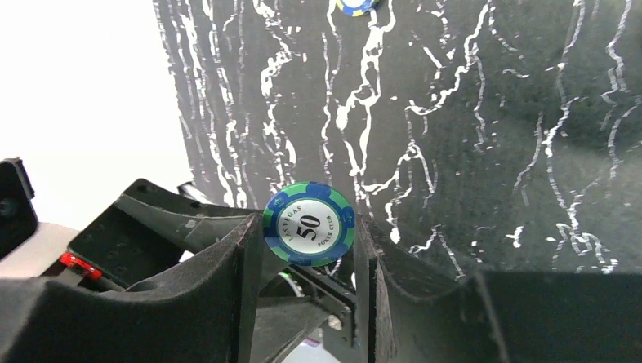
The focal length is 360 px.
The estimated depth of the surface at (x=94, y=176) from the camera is 54 centimeters.
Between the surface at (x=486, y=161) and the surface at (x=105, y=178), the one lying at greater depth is the surface at (x=105, y=178).
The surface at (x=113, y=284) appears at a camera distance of 18 centimeters.
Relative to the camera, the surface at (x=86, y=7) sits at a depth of 47 centimeters.
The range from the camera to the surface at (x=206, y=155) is 53 centimeters.
